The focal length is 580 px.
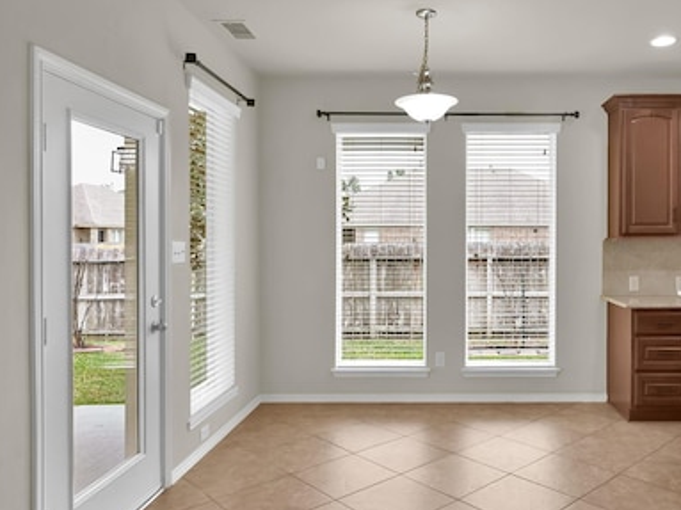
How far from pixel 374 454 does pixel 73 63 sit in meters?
2.76

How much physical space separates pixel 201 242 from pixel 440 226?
1.97 metres

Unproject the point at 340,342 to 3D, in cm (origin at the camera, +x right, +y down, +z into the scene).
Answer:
(2, 76, 511)

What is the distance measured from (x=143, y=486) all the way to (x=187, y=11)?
2698 millimetres

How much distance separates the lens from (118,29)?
2.94m

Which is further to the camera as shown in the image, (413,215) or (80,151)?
(413,215)

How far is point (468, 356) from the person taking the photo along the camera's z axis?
4.92 metres

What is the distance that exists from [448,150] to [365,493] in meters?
2.85

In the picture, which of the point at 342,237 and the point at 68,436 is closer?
the point at 68,436

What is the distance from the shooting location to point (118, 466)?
301 cm

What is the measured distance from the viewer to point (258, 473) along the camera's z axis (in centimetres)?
360

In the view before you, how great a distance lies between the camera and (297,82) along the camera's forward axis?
16.6ft

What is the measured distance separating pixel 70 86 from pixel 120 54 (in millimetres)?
449

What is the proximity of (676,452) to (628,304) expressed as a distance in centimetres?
111

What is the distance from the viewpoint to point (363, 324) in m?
5.08

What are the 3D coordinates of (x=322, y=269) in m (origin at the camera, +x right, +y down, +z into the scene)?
(-0.13, 0.12, 5.06)

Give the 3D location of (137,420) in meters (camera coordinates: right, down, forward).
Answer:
(-1.02, 0.85, 3.20)

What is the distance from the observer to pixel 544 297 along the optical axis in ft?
15.8

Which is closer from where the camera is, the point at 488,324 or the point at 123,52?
the point at 123,52

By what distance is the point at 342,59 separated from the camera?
4.44 m

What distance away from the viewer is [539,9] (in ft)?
10.8
